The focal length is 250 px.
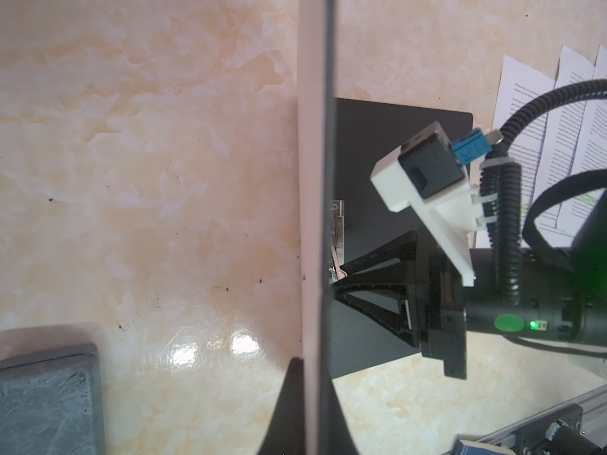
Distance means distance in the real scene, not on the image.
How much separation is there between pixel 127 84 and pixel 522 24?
1.651 ft

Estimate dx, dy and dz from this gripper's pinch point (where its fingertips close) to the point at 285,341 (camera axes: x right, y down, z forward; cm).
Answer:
(-2.0, 6.9, 19.2)

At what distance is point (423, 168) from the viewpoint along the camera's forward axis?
0.146m

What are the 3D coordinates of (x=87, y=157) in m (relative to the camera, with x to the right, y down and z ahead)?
(-0.176, -0.053, 0.209)

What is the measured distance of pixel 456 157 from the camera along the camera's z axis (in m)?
0.145

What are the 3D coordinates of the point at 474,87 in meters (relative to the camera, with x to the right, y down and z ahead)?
(0.229, -0.176, 0.339)

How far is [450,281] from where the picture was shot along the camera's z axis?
16.4 cm

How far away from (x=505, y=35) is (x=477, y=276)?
0.371 meters

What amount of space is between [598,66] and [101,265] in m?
0.757

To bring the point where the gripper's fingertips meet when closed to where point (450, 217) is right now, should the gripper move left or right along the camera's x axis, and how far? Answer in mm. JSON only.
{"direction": "right", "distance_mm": 90}

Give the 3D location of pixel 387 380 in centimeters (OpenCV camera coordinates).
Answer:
(11.4, 19.3, 34.4)

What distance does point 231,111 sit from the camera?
9.50 inches

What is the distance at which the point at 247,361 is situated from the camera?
0.274 meters

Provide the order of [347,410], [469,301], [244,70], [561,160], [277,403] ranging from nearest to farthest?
[277,403]
[469,301]
[244,70]
[347,410]
[561,160]

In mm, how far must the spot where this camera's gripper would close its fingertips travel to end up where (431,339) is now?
114

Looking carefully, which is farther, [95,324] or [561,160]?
[561,160]

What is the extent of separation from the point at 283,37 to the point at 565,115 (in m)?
0.476

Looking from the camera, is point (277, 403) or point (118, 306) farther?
point (118, 306)

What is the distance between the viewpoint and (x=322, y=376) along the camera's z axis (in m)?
0.078

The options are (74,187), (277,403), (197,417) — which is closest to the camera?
(277,403)

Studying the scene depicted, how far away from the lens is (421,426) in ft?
1.237

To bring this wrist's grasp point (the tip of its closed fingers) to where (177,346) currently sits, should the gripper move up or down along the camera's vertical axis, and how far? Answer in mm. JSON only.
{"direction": "down", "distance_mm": 57}

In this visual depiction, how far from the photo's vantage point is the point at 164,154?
0.227 m

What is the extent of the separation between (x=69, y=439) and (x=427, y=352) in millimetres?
278

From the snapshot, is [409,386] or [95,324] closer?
[95,324]
